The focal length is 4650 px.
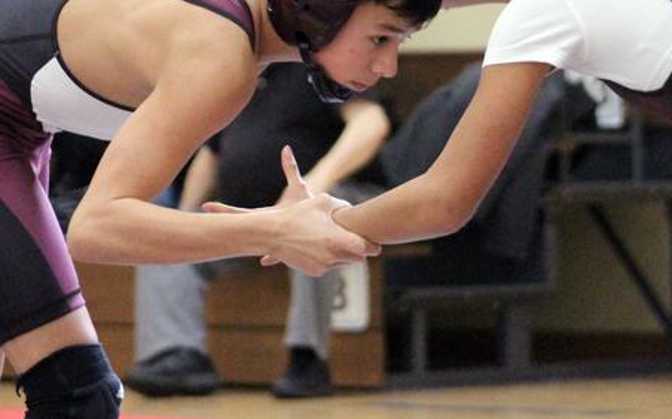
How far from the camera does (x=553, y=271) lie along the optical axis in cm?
1487

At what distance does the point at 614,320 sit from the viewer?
16257mm

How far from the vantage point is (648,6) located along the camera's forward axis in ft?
16.3

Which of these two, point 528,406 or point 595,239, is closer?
point 528,406

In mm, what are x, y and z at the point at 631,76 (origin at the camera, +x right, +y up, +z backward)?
(320, 144, -5030)

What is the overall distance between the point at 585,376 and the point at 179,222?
983 cm

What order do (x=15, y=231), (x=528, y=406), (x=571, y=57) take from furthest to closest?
(x=528, y=406) → (x=15, y=231) → (x=571, y=57)

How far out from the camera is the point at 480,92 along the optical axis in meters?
5.06

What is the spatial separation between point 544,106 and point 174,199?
1267mm

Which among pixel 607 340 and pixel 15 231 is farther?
pixel 607 340

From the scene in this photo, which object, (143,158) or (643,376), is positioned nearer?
(143,158)

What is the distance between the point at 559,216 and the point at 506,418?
3.50 metres

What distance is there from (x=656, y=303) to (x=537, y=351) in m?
1.01

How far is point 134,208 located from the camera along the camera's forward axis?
544 centimetres

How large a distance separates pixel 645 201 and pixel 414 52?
948mm

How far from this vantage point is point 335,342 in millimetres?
13982

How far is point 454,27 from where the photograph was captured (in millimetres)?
16475

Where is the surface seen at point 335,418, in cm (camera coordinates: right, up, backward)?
(0, -56, -1252)

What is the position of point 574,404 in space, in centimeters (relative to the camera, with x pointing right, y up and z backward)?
(68, -56, -1332)

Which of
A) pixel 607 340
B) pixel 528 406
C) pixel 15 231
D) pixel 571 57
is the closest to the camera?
pixel 571 57

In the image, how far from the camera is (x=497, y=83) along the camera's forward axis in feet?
16.4

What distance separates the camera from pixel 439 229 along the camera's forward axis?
17.0ft

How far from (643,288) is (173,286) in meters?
2.38
